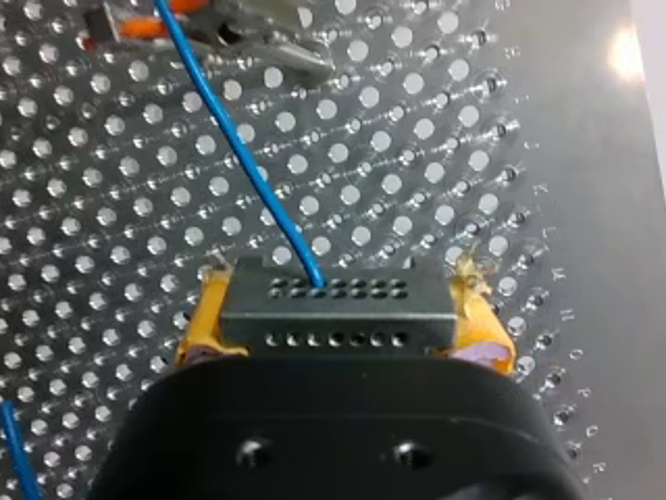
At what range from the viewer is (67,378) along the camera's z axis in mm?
335

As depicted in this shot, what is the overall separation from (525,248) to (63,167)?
0.741 ft

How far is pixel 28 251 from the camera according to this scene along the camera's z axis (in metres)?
0.321

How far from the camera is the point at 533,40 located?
0.871 ft

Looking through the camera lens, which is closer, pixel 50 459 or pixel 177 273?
pixel 177 273

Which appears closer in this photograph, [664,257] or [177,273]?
[664,257]

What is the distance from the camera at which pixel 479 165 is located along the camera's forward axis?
0.916 feet

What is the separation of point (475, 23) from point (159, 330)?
21.0 cm

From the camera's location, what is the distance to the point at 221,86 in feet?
0.948

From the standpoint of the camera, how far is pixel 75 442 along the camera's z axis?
343 mm

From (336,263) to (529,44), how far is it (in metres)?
0.129

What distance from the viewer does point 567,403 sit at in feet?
0.978

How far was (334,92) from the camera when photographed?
0.926 feet

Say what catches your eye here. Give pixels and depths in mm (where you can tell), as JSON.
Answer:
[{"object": "black connector", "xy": [329, 303], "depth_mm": 113}, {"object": "blue cable", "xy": [240, 157]}]

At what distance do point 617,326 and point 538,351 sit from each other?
37 millimetres

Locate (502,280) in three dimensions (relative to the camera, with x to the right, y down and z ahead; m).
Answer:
(0.079, 0.014, 0.290)

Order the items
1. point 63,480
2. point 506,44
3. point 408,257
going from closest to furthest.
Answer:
point 506,44 < point 408,257 < point 63,480

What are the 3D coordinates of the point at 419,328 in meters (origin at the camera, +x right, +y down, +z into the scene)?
(0.015, 0.014, 0.111)
